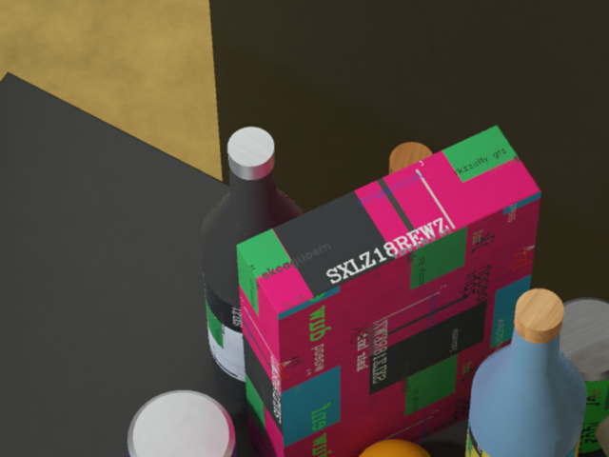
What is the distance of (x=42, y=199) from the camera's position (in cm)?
211.3

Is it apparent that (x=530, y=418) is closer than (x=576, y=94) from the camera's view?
Yes

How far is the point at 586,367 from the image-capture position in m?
1.896

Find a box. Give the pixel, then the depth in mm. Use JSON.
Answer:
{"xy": [385, 302], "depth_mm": 1793}

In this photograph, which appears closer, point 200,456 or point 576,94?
point 200,456

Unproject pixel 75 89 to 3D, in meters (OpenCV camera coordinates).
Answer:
(-0.252, -0.153, 3.038)

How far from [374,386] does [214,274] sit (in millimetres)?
134

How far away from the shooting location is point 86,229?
2.099m

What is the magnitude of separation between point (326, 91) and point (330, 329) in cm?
78.9

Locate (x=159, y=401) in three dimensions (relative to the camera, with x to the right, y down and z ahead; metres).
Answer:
(-0.100, 0.119, 1.901)

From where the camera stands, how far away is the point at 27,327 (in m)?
2.057

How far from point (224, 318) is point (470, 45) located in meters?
0.526

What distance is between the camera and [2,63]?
3.057 m

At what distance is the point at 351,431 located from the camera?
193.1cm

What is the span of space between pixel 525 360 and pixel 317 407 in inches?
7.27

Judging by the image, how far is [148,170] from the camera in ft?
6.970

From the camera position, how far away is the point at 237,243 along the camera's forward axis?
1.842 metres

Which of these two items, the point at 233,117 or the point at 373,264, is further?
the point at 233,117
